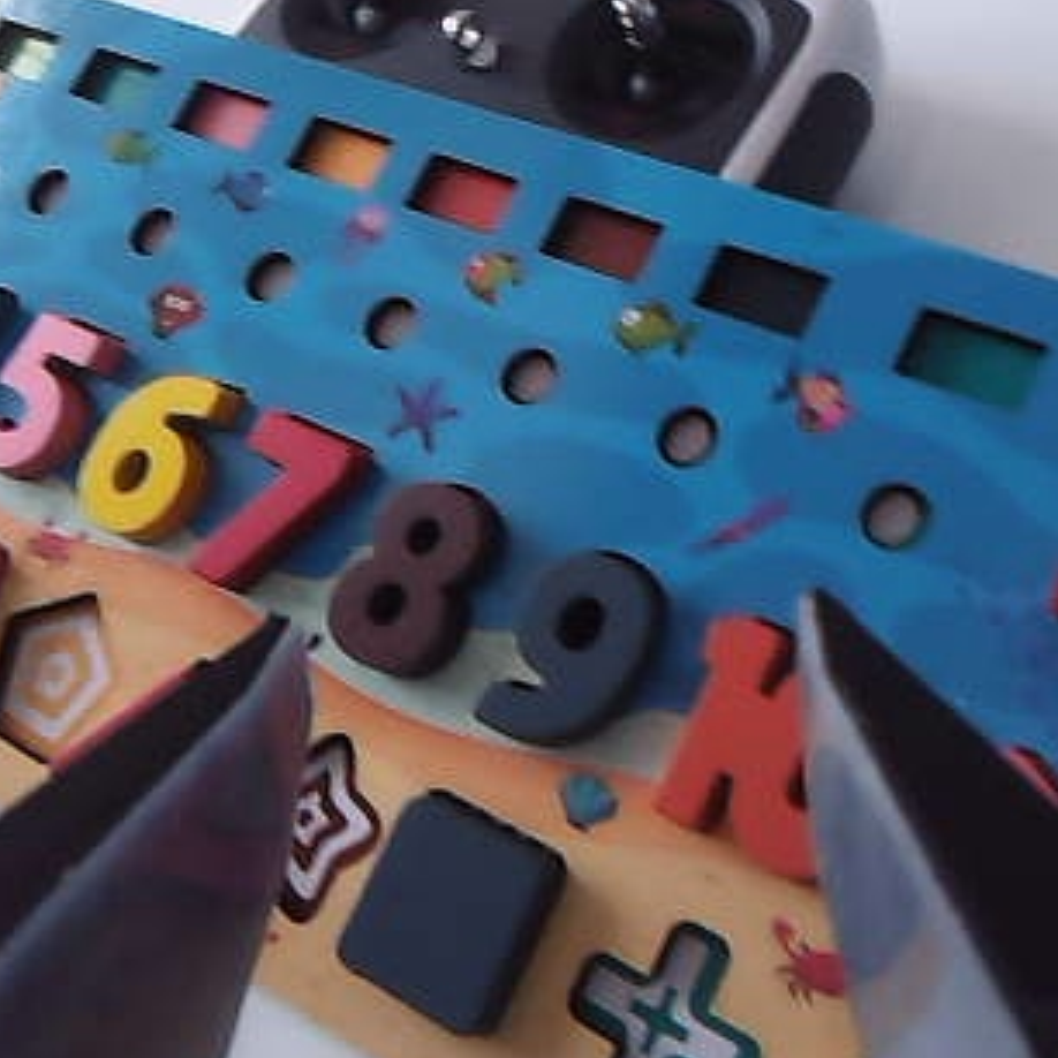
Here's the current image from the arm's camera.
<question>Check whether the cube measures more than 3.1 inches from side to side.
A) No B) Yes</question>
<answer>A)</answer>
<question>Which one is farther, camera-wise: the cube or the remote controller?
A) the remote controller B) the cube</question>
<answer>A)</answer>
